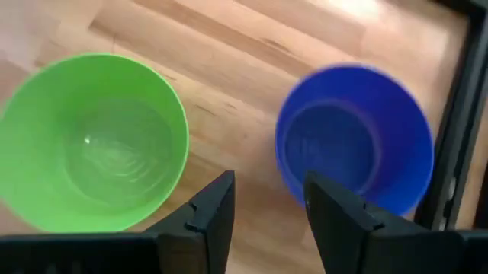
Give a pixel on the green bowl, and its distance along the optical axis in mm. (92, 141), 200 mm
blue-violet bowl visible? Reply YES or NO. YES.
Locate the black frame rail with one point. (457, 129)
